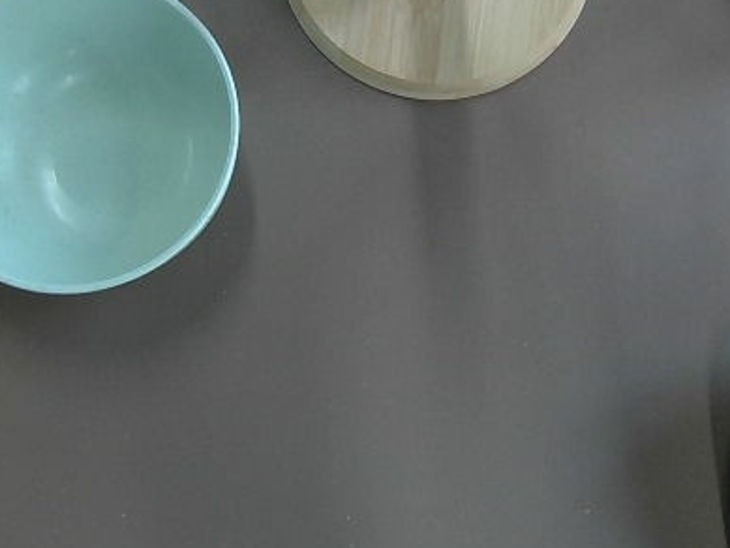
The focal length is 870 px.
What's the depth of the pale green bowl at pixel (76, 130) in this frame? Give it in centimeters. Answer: 39.6 centimetres.
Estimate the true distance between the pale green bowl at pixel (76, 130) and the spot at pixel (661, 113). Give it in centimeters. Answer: 27.1 centimetres.
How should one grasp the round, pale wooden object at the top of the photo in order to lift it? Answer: Hold it securely by its edges.
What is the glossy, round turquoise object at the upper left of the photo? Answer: It is a bowl.
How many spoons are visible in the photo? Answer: None are visible.
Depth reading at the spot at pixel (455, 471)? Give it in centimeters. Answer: 39.1 centimetres.
